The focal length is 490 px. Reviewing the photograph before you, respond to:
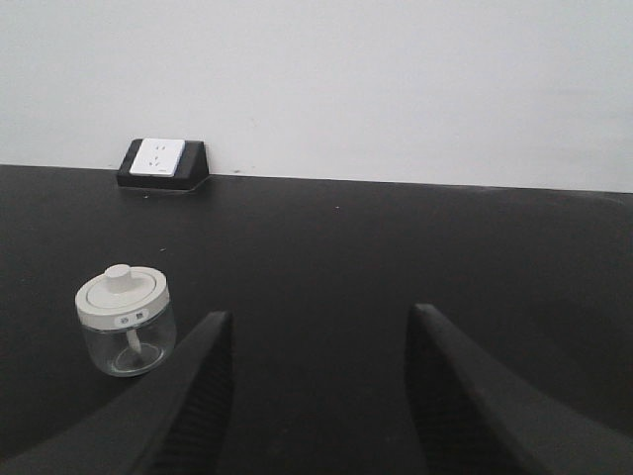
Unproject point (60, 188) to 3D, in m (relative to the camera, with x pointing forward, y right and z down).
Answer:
(0.930, -0.481, -0.061)

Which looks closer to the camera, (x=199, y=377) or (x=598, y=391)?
(x=199, y=377)

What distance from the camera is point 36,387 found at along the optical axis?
1.527ft

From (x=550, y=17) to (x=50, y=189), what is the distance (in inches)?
35.51

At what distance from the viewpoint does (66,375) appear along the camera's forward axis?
0.478 m

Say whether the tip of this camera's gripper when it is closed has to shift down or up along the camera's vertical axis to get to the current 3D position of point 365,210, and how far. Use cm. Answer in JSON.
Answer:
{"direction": "up", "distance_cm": 4.7}

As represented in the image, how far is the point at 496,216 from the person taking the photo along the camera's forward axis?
2.492ft

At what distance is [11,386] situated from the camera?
46.6 cm

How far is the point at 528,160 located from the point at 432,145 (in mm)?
162

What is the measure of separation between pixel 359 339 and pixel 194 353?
1.417 ft

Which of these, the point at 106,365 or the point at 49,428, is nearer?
the point at 49,428

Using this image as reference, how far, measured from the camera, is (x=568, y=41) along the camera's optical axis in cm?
75.0

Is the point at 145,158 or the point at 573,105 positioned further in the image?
the point at 145,158

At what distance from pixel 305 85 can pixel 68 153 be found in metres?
0.532

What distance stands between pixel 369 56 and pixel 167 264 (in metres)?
0.465

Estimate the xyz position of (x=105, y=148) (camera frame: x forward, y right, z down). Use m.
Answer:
(1.004, -0.429, -0.146)

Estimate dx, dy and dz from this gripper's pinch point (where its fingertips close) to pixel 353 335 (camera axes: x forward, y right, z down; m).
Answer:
(0.395, 0.039, 0.091)

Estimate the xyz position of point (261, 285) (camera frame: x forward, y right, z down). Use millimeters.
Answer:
(607, -68, 81)

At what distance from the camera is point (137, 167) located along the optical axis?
912 millimetres

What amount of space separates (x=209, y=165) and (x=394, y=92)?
0.385 meters

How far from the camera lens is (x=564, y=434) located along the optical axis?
6.7 centimetres

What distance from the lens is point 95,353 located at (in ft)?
1.498

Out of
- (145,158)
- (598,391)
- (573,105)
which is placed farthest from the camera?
(145,158)

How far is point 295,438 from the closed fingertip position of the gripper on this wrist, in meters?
0.318

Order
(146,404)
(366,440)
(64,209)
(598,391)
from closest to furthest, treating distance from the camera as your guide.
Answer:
1. (146,404)
2. (366,440)
3. (598,391)
4. (64,209)

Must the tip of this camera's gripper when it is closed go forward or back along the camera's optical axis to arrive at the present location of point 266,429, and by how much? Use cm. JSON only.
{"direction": "forward", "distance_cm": 29.0}

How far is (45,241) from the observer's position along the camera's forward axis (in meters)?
0.735
